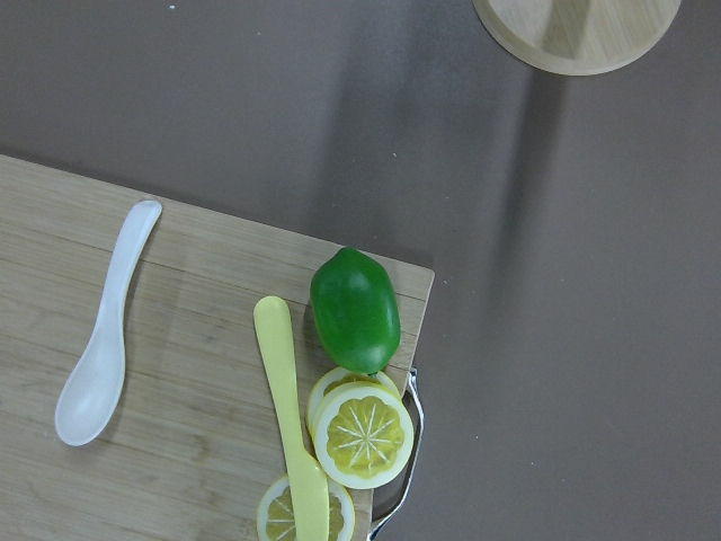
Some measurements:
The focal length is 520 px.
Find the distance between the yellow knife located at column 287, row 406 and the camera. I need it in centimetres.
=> 31.3
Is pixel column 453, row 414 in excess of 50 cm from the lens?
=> No.
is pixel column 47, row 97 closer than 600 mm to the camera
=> Yes.
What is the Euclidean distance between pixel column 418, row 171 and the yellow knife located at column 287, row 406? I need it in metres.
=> 0.173
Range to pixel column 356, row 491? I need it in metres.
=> 0.320
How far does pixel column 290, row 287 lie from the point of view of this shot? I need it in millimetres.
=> 326
